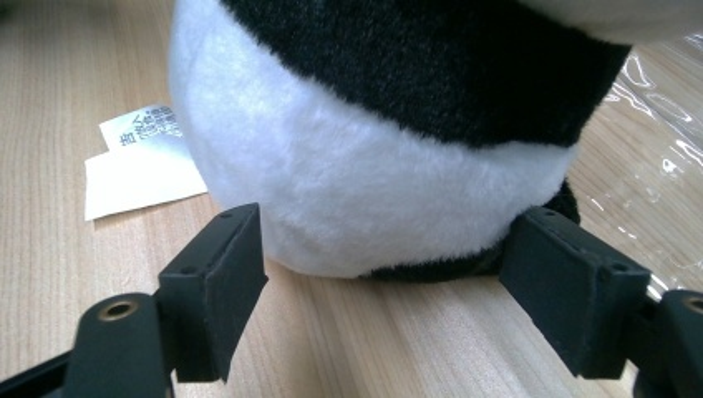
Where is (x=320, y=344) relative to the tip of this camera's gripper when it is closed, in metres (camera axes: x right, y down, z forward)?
(-0.020, 0.047, 0.020)

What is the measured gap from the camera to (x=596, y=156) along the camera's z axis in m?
0.20

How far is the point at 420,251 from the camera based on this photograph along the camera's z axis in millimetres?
109

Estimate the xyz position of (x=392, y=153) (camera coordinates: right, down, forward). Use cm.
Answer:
(1.0, -1.1, 8.7)

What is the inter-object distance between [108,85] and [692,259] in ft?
1.01

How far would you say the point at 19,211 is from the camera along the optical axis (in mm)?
154

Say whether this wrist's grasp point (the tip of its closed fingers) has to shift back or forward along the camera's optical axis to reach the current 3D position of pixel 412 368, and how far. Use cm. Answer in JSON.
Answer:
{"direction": "forward", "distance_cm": 1.8}

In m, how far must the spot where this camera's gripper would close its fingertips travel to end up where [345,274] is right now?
0.03

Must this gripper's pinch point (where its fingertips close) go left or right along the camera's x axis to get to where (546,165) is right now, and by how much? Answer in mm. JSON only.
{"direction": "right", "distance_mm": 43}

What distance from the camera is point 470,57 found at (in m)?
0.07

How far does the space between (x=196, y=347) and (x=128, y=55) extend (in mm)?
211

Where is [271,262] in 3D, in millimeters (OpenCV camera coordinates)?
(-33, 26, 148)

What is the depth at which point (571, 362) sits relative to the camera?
2.82 inches

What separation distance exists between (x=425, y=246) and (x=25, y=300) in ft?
0.49

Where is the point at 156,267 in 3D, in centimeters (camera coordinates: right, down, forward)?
(-7.8, 2.8, 14.5)

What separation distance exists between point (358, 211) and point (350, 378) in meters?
0.07

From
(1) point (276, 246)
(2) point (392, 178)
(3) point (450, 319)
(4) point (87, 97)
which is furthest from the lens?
(4) point (87, 97)

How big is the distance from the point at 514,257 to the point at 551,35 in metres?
0.05

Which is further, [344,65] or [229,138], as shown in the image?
[229,138]

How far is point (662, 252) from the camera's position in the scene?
0.17 m

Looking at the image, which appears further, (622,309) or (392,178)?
(392,178)

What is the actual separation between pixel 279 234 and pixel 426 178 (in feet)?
0.16

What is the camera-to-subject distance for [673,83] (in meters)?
0.24

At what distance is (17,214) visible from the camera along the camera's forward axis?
0.15 meters

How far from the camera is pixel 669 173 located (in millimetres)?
195

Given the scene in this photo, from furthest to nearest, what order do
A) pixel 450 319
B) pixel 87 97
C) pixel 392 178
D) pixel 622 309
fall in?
pixel 87 97
pixel 450 319
pixel 392 178
pixel 622 309

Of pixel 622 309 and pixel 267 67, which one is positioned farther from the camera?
pixel 267 67
